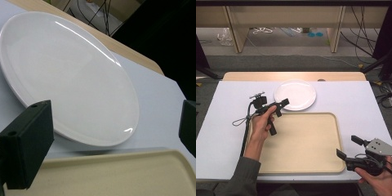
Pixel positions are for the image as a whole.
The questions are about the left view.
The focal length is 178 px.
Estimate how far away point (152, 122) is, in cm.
31.9
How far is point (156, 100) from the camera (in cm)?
38.2
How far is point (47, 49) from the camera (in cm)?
23.9
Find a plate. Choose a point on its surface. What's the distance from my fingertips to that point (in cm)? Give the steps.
Where the fingertips would meet: at (117, 109), depth: about 11.4 cm
Plate: at (69, 82), depth: about 23.4 cm
Forward = object depth - fingertip depth = 23.4 - 11.4 = 12.0 cm
Right of the fingertips: about -5.3 cm
Down from the fingertips: about -2.9 cm
Straight-line distance = sqrt(forward^2 + right^2 + down^2) = sqrt(12.0^2 + (-5.3)^2 + (-2.9)^2) = 13.4 cm
